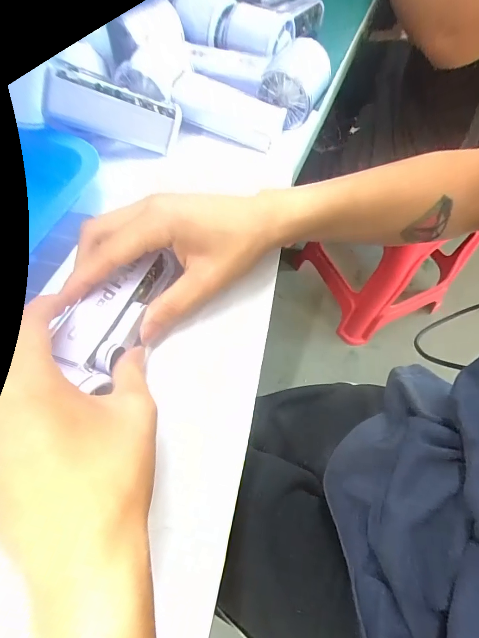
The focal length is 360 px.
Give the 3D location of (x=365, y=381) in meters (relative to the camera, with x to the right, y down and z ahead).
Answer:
(0.349, 0.173, 1.004)

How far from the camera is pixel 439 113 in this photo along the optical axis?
53.0 centimetres

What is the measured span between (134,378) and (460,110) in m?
0.612

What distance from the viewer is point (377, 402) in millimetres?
397

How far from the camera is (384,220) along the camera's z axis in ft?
0.932

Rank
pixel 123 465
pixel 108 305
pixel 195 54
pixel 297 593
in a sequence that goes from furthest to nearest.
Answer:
pixel 195 54
pixel 297 593
pixel 108 305
pixel 123 465

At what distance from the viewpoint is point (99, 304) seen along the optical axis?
0.726 ft

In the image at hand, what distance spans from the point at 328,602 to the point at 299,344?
2.484ft

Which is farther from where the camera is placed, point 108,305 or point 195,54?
point 195,54

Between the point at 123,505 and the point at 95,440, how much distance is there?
1.10 inches

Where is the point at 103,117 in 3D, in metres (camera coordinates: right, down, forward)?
(-0.107, -0.158, 0.284)

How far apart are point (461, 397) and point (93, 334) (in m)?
0.276

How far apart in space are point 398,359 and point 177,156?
79.5cm

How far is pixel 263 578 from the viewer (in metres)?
0.311

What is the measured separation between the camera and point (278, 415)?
1.269ft

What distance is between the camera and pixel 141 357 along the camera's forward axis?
0.729ft

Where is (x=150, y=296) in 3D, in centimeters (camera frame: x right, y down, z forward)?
(-6.2, -1.6, 25.3)

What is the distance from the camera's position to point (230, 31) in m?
0.348

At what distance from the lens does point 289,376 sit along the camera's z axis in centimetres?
101.5

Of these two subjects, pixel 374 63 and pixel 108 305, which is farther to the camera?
pixel 374 63

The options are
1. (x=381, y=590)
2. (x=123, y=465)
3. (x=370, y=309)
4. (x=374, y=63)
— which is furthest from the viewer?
(x=370, y=309)

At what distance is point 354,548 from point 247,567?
0.312ft
